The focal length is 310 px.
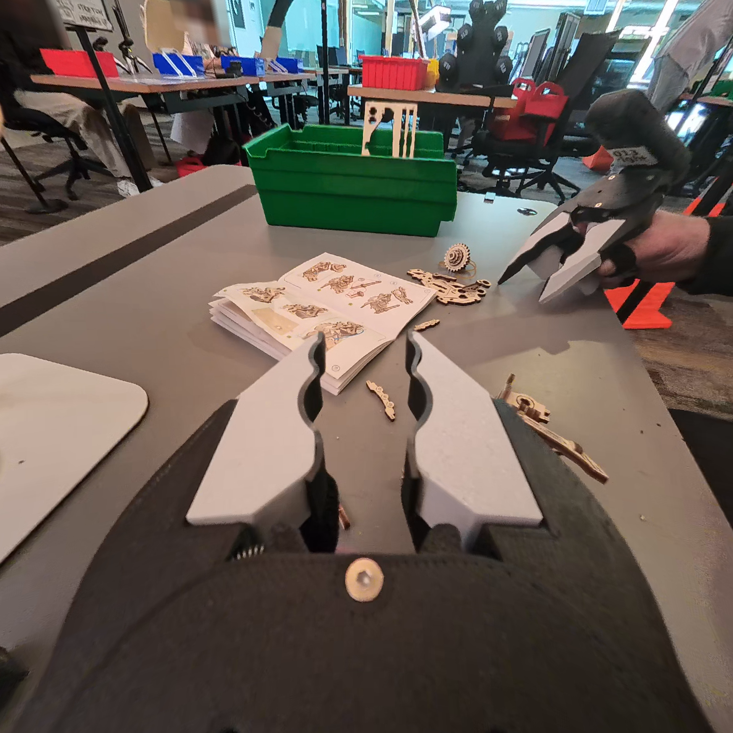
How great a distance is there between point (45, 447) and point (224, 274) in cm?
24.0

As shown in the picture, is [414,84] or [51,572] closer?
[51,572]

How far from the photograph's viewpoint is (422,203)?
1.421ft

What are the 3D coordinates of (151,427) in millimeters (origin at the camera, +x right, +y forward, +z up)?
(-153, 219, -43)

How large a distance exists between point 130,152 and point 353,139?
7.027 ft

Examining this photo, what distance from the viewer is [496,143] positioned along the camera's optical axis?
6.623 feet

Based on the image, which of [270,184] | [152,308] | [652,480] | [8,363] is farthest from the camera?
[270,184]

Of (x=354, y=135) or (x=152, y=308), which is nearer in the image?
(x=152, y=308)

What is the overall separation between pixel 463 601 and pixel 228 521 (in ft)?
0.148

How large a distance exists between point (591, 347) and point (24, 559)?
43.9cm

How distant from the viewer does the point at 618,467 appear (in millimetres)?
211

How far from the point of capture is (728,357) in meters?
1.368

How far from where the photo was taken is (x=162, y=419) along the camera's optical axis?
22.4 cm

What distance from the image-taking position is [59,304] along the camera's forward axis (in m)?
0.317

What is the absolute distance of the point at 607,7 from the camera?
4431 mm

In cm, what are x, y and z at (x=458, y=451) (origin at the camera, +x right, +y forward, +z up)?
(2.3, 7.6, -2.1)

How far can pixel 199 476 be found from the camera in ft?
0.229

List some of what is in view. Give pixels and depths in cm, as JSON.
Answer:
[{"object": "open instruction booklet", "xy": [325, 305], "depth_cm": 33.0}, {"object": "green bin", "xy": [349, 186], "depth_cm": 42.5}, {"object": "small wooden strip", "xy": [383, 397], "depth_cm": 24.1}]
